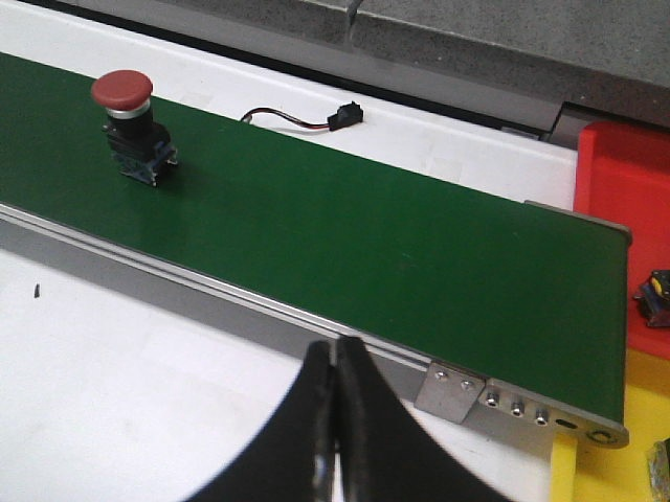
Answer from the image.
Query: Scanning the photo from its right edge to its left, does the centre come after or before the red button near (121, 89)?
Result: before
Query: To hold on to the red button near (121, 89) with a single half-width crop, which side should I cut away, left or right?
Result: right
